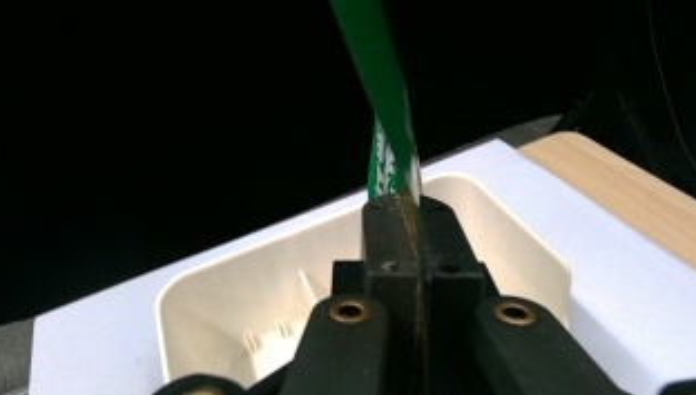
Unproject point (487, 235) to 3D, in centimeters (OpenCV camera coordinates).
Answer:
(10.3, 2.8, 35.7)

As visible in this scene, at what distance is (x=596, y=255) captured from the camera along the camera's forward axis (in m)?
0.402

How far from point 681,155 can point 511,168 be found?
1.065 meters

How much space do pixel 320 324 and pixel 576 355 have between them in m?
0.033

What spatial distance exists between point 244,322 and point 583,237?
0.967 ft

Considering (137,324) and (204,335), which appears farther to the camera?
(137,324)

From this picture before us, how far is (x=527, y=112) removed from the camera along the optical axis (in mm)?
1326

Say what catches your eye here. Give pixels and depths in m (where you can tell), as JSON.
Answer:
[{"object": "packet", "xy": [373, 63]}, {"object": "tray", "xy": [206, 306], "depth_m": 0.339}]

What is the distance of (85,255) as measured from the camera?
1.077m

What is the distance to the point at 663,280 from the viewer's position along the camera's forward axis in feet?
1.225

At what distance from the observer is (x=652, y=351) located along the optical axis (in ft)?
1.077

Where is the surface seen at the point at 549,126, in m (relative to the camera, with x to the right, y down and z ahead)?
(0.608, -0.215, 1.448)

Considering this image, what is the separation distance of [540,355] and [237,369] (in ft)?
1.099

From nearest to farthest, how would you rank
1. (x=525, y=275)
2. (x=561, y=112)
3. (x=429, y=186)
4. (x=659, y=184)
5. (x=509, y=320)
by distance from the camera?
(x=509, y=320) → (x=525, y=275) → (x=429, y=186) → (x=659, y=184) → (x=561, y=112)

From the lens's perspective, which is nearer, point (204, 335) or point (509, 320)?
point (509, 320)

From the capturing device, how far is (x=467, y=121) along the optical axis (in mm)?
1278

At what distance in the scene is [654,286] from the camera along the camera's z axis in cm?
37.0

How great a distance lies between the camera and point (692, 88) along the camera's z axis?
1.186 metres
